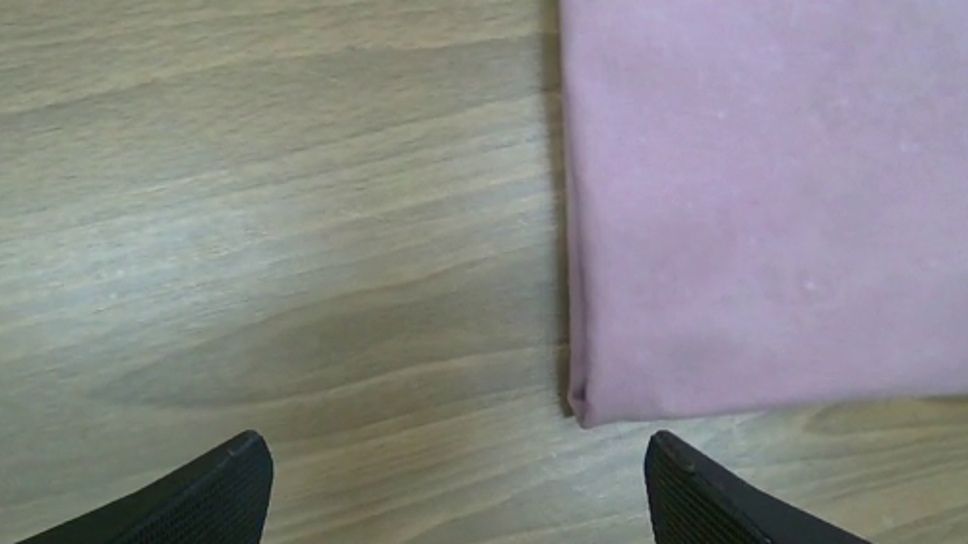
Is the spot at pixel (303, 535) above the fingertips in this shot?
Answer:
No.
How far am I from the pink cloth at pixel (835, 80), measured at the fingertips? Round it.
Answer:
That's about 19cm.
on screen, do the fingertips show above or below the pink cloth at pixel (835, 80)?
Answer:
The fingertips appear below the pink cloth at pixel (835, 80) in the picture.
